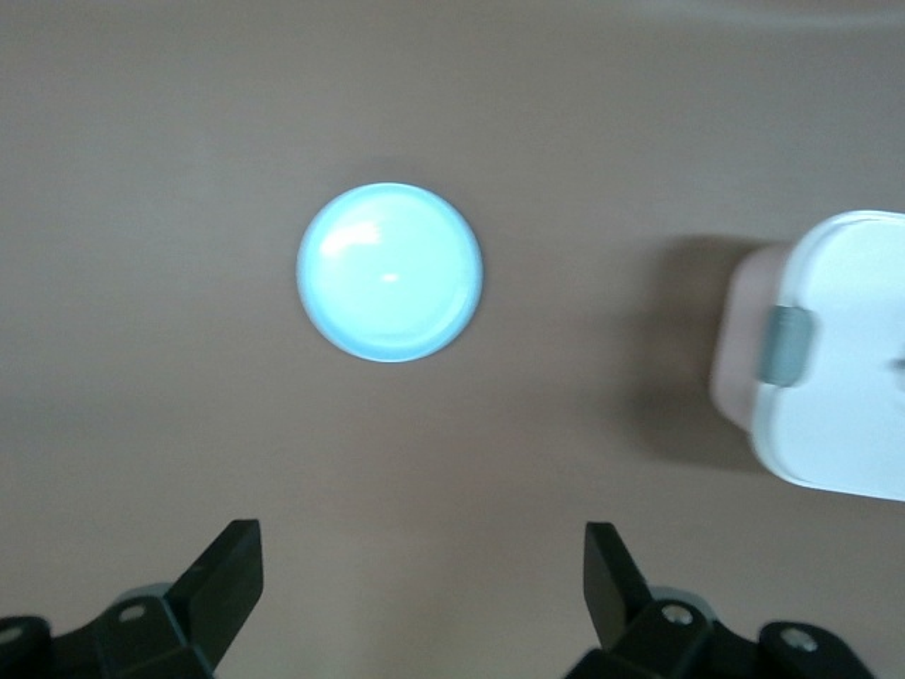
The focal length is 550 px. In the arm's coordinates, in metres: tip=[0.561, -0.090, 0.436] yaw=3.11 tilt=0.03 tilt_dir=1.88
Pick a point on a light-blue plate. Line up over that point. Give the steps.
Light-blue plate: at (390, 275)
Spot straight below the gripper: (444, 357)
Error right in the picture ≈ -0.055 m
Error up in the picture ≈ 0.090 m
Picture right, in the arm's axes = (cos(yaw), sin(yaw)) = (cos(3.11), sin(3.11)) = (-1.000, 0.032)
Picture up, in the arm's axes = (-sin(yaw), cos(yaw)) = (-0.032, -1.000)
Move = error right × picture right + error up × picture up = -0.055 × (-1.000, 0.032) + 0.090 × (-0.032, -1.000) = (0.052, -0.092) m
Target = tip + move = (0.561, -0.090) + (0.052, -0.092) = (0.613, -0.182) m
Length of the move = √(0.052² + (-0.092)²) = 0.106 m
Already lined up (within 0.02 m)? 0.106 ≥ 0.02, so no
